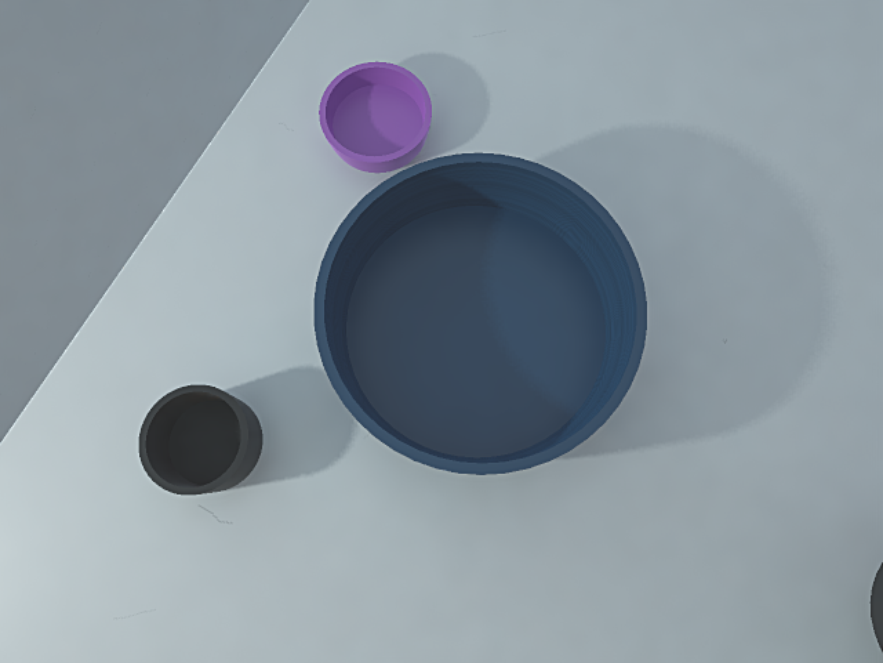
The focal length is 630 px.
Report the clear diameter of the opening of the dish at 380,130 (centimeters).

4.8 centimeters

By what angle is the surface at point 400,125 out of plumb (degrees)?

90 deg

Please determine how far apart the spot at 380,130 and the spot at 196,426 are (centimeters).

16.5 centimeters

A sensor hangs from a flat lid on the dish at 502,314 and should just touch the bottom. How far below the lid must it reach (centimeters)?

3.6 centimeters

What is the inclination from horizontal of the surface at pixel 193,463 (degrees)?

0 deg

